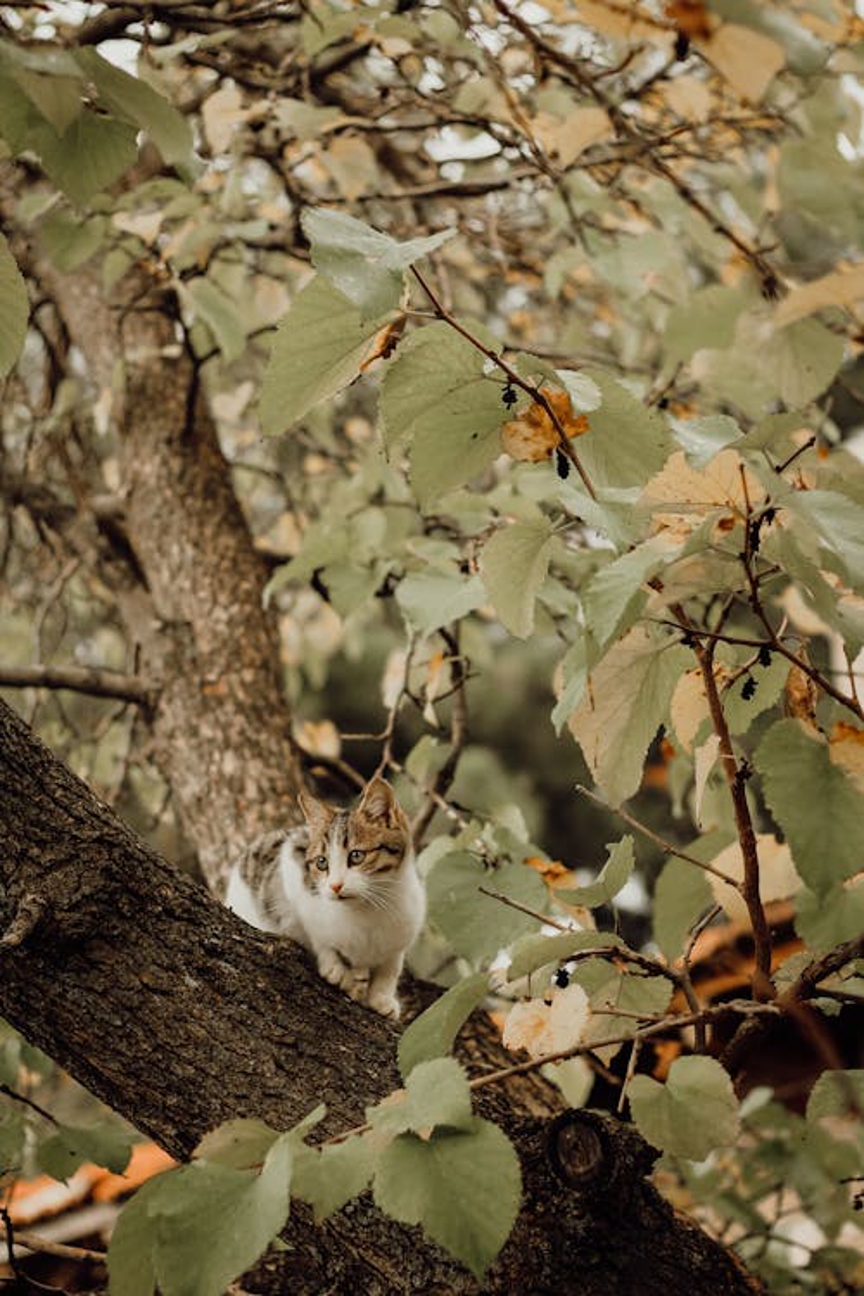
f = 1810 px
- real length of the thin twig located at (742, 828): 24 cm.
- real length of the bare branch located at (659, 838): 13 cm.
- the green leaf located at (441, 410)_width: 11 cm.
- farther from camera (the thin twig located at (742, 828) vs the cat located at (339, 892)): The cat.
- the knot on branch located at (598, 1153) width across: 8 cm.
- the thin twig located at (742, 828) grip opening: 1 cm.
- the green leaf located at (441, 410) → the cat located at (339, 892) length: 80 cm.
